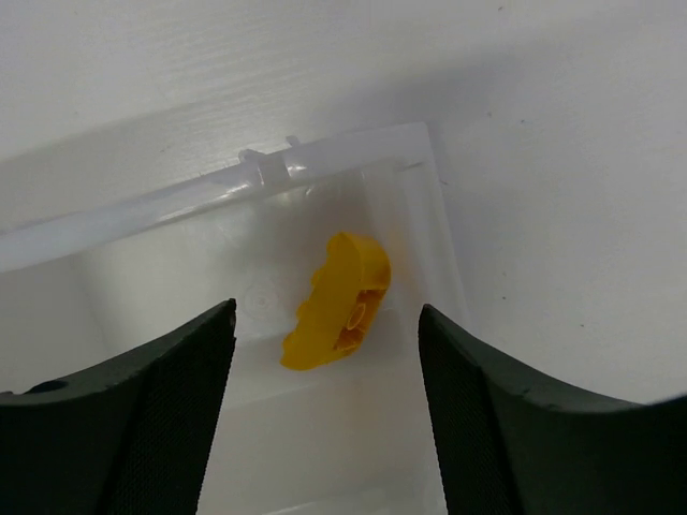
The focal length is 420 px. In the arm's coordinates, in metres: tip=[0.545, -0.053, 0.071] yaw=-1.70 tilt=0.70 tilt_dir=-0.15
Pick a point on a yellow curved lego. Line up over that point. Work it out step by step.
Yellow curved lego: at (338, 304)
Going straight down, the gripper lands at: (326, 293)
Error right in the image ≈ 0.005 m
Error up in the image ≈ -0.004 m
Image right, in the arm's axes = (cos(yaw), sin(yaw)) = (cos(-1.70), sin(-1.70)) = (-0.129, -0.992)
Image up, in the arm's axes = (-sin(yaw), cos(yaw)) = (0.992, -0.129)
Move = error right * image right + error up * image up = 0.005 * (-0.129, -0.992) + (-0.004) * (0.992, -0.129) = (-0.005, -0.004) m
New position = tip + move = (0.545, -0.053) + (-0.005, -0.004) = (0.540, -0.057) m
Length of the move = sqrt((-0.005)^2 + (-0.004)^2) = 0.006 m
Lined up before moving (within 0.02 m)? 0.006 < 0.02, so yes
